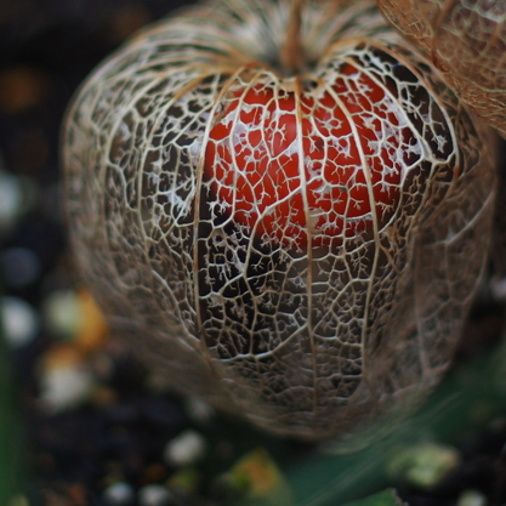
Operator: What distance separates the red berry inside husk near (308,159) from the camera? Roughly is fine. Use a full sentence.
Robot: The red berry inside husk near (308,159) sits 13 centimeters from the camera.
Operator: How broad is the red berry inside husk near (308,159)? Roughly is fine. Use a full sentence.
Robot: The real width of the red berry inside husk near (308,159) is roughly 2 centimeters.
Operator: Distance of the red berry inside husk near (308,159) relative to the small white pebble near (424,465)? Roughly is fine. Use a full sentence.
Robot: A straight line from the small white pebble near (424,465) to the red berry inside husk near (308,159) would be 4 centimeters long.
Operator: What's the minimum gripper opening that fits around the dried calyx near (280,209)? Roughly is fine. Tell me briefly.
Robot: Edge to edge, the dried calyx near (280,209) spans 4 centimeters.
